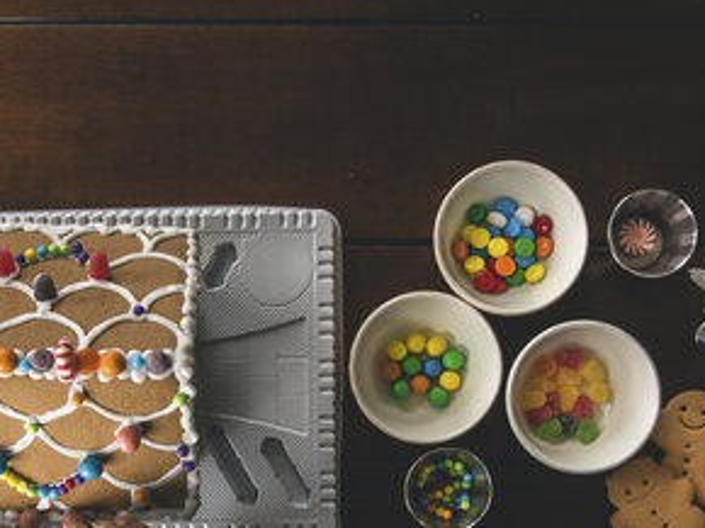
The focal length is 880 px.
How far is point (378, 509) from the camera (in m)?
0.57
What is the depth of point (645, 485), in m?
0.57
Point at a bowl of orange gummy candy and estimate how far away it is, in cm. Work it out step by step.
Pixel: (582, 397)
Edges: (514, 431), (652, 363)
Span in the image = sqrt((652 - 514)^2 + (431 - 363)^2) = 154 px
Physical span: about 9.7 cm
Depth = focal length * physical span / span in the image = 880 * 9.7 / 154 = 55.4 cm
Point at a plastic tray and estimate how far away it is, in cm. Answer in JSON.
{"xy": [244, 373], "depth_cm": 54.4}
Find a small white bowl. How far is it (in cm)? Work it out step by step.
Pixel: (523, 193)
Edges: (455, 183), (572, 283)
Span in the image = sqrt((572 - 455)^2 + (283 - 183)^2) = 154 px
Physical span: about 9.6 cm
Depth = focal length * physical span / span in the image = 880 * 9.6 / 154 = 54.9 cm
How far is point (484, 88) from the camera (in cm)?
58.3
